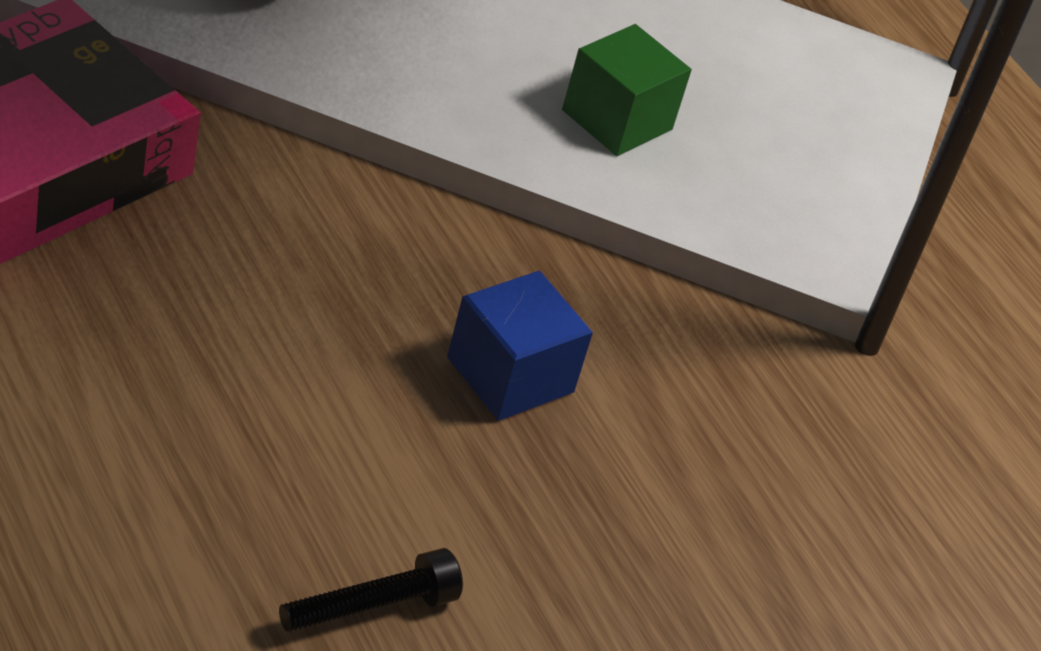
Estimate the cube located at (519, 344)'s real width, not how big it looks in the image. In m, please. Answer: 0.043 m.
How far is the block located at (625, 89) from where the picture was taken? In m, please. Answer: 0.761 m.
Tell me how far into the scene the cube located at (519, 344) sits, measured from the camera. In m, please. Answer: 0.682 m.
